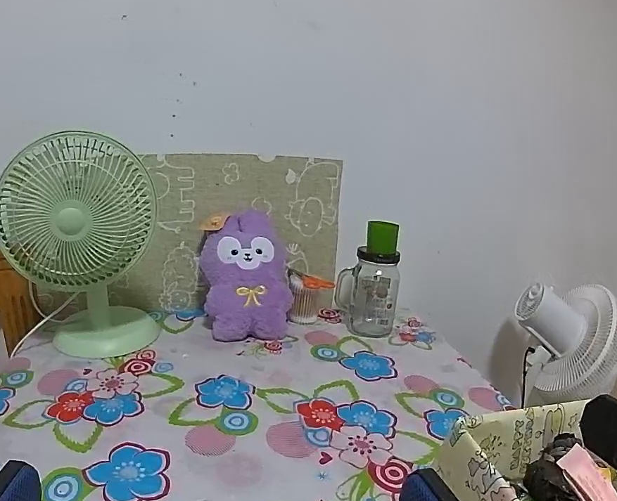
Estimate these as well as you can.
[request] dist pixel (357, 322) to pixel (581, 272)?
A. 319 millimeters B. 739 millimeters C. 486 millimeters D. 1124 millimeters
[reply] B
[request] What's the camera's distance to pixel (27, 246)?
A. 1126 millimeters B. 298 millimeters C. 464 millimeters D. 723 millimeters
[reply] C
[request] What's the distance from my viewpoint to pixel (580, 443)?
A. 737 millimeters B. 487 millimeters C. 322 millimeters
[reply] C
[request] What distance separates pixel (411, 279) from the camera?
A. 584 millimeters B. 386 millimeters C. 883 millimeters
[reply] C
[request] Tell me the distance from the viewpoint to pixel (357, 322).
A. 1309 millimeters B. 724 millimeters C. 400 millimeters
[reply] B
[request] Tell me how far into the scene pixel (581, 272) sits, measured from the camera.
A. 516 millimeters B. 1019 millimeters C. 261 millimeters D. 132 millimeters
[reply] B
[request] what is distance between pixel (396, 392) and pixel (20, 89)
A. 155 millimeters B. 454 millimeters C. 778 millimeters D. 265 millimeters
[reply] C
